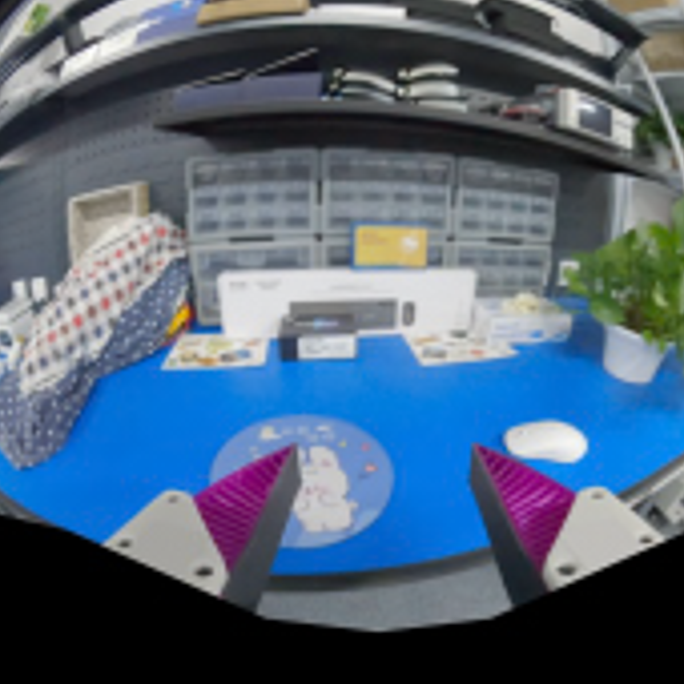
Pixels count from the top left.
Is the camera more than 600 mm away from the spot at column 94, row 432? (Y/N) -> N
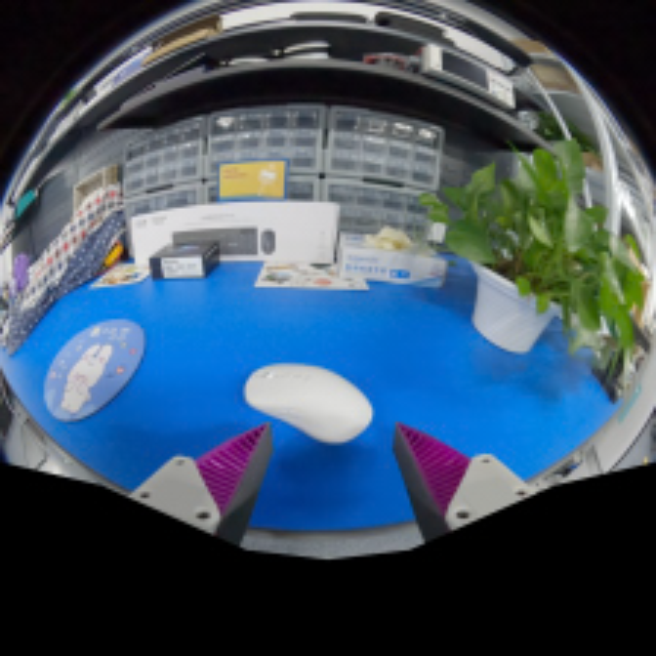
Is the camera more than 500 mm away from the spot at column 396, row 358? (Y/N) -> N
